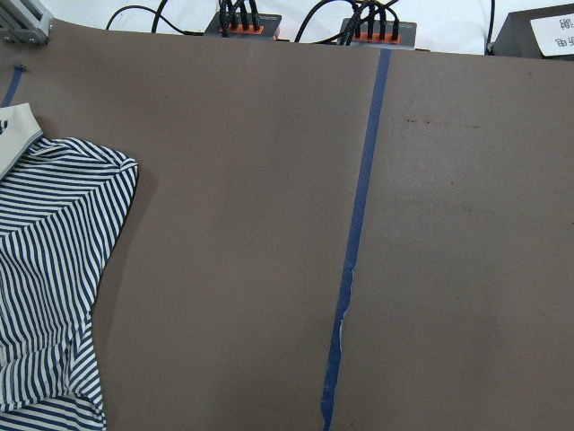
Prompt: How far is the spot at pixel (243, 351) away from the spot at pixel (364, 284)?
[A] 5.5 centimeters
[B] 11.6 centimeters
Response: [B]

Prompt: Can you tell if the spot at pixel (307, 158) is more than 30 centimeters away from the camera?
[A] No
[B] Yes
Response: [B]

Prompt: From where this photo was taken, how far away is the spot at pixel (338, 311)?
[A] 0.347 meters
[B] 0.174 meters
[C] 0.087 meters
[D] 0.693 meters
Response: [A]

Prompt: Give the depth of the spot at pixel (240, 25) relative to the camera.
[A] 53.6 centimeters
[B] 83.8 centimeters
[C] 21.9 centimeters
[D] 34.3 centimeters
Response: [A]

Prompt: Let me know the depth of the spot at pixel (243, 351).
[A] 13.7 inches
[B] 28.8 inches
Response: [A]

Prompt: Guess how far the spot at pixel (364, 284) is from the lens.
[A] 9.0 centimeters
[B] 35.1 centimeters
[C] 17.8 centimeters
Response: [B]

